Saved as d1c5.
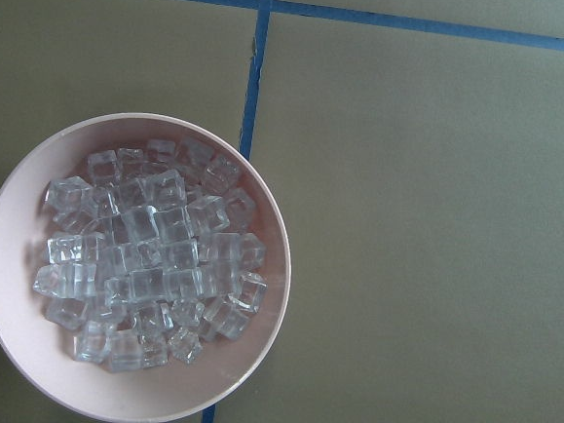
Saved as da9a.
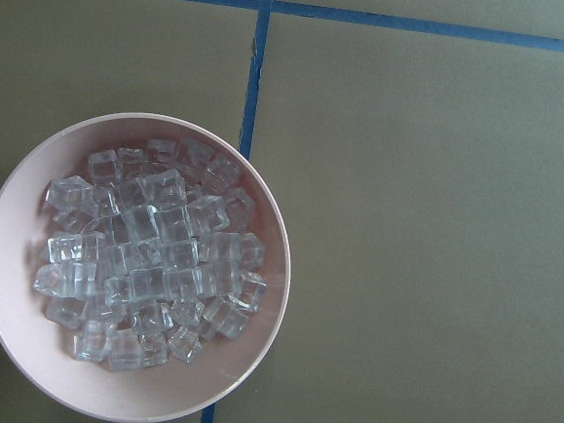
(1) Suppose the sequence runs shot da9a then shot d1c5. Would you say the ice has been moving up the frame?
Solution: no
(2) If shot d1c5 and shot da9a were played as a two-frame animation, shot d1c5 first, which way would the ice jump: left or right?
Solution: right
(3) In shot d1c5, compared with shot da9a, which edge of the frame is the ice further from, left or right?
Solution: right
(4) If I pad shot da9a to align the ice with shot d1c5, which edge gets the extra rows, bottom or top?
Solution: top
